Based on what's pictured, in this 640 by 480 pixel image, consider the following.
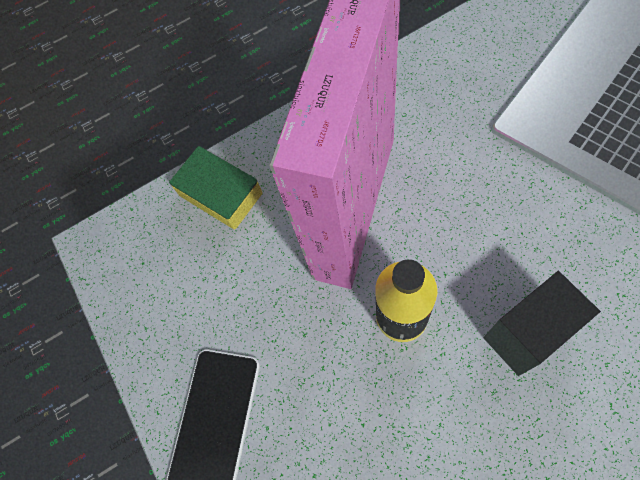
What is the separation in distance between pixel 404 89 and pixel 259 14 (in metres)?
1.078

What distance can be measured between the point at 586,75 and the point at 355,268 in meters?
0.419

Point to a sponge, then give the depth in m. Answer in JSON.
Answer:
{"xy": [216, 187], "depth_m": 0.703}

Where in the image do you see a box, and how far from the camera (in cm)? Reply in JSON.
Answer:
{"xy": [340, 135], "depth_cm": 41.5}

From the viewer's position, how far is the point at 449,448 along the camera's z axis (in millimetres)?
598

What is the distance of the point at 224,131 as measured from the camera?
5.057 ft

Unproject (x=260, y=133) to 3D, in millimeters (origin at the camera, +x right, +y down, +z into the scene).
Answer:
(-85, -152, 774)

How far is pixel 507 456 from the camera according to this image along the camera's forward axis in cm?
58.9

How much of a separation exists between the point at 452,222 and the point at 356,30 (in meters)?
0.319

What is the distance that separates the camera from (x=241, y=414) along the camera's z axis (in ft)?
2.055

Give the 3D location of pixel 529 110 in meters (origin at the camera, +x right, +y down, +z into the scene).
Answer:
(0.282, -0.174, 0.729)

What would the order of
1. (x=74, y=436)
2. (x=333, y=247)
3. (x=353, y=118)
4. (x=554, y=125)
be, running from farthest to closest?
(x=74, y=436), (x=554, y=125), (x=333, y=247), (x=353, y=118)

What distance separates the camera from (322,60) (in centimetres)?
44.3

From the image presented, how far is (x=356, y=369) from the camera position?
0.640m

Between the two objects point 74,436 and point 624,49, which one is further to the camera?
point 74,436

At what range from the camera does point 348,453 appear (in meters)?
0.607

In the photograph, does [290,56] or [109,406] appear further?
[290,56]

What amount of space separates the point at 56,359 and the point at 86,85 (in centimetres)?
83.0

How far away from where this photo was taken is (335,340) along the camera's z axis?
65.5cm
